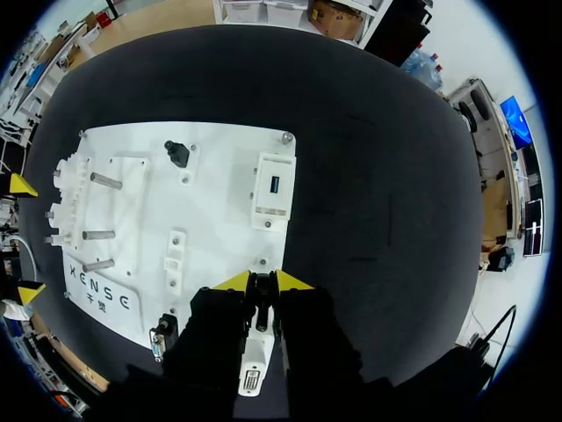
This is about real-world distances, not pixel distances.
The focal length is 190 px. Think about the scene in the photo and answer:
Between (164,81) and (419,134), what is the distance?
0.349 meters

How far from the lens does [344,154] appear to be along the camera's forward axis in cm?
17.4

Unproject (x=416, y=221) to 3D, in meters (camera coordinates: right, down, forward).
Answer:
(0.178, 0.020, 0.176)

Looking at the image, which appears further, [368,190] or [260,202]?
[368,190]

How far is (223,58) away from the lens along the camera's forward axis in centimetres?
17.5

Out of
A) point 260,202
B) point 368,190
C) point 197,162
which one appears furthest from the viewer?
point 368,190

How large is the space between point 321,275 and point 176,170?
0.162 meters

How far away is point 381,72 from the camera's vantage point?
193 millimetres

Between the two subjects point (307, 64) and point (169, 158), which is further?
point (307, 64)

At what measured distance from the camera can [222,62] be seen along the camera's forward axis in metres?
0.174

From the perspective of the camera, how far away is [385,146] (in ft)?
0.591

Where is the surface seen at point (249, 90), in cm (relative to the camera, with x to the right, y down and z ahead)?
(-2.3, -12.4, 17.2)

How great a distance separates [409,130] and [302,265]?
225 millimetres

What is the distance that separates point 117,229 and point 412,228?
32.3 centimetres

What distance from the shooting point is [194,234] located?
14.4 centimetres

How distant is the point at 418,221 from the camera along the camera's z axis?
0.177 m

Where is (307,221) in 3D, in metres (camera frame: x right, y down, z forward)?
(0.032, 0.013, 0.163)

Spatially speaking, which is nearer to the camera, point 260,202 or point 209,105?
point 260,202

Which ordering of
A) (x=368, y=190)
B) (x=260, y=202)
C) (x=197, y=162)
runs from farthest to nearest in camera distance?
(x=368, y=190), (x=197, y=162), (x=260, y=202)

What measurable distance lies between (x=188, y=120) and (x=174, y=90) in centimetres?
5.6

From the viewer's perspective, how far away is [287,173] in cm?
13.4

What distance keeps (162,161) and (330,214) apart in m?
0.166

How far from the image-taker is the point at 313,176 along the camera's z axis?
6.63 inches
